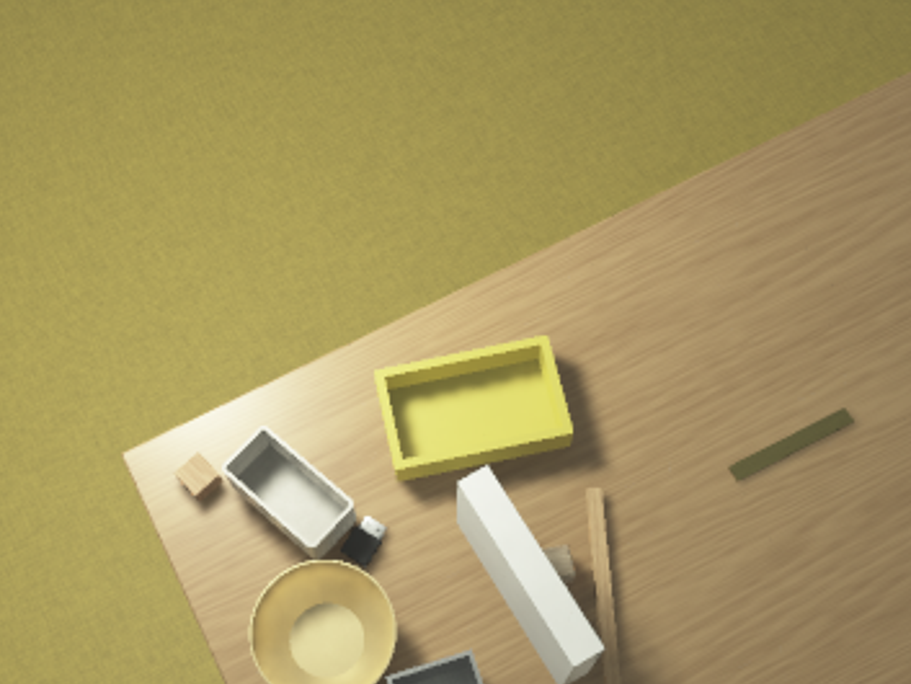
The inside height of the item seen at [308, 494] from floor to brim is 1.5 inches.
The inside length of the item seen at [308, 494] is 3.8 inches.
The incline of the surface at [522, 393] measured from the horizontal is 0 deg.
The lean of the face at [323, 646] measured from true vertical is 90 deg.
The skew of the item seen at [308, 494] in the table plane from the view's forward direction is 50 deg.
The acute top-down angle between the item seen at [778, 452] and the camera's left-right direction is 28 deg.
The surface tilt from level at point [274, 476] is 0 deg.
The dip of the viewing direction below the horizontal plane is 66 deg.
